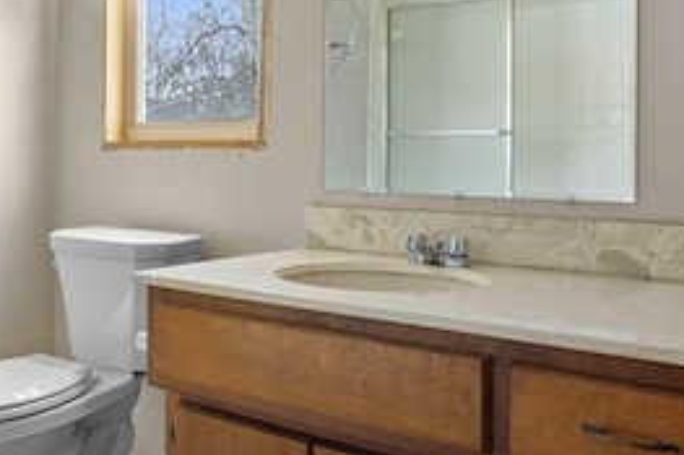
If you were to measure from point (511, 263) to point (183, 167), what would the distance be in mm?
1090

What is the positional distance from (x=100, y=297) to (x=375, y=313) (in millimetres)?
1184

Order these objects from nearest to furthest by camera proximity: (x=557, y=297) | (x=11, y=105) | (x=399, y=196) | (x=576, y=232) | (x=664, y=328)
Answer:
1. (x=664, y=328)
2. (x=557, y=297)
3. (x=576, y=232)
4. (x=399, y=196)
5. (x=11, y=105)

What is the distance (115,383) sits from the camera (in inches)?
84.1

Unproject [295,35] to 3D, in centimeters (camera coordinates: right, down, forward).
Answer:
(-13, -53, 204)

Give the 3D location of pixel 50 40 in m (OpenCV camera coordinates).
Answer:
(-1.02, -0.67, 2.67)

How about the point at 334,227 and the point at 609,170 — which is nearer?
the point at 609,170

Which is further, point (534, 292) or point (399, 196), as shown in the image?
point (399, 196)

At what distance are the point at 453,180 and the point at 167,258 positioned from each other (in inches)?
33.5

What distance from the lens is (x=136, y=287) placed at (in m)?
2.15

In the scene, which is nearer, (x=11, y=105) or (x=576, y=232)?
(x=576, y=232)

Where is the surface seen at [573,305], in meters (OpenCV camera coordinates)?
(0.38, 0.12, 1.28)

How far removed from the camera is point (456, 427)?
1.22 m

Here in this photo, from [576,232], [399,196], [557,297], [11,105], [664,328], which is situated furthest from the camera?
[11,105]

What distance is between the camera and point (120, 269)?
2167 millimetres

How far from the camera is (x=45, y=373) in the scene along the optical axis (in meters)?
2.06

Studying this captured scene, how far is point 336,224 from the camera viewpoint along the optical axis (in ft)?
6.47

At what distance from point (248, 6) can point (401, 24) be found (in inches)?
23.2

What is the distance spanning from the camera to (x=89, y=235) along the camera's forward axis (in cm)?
224

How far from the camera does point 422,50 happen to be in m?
1.84

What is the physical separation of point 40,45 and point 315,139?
122 centimetres

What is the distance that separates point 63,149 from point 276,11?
3.48 ft

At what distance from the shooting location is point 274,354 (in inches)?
56.3
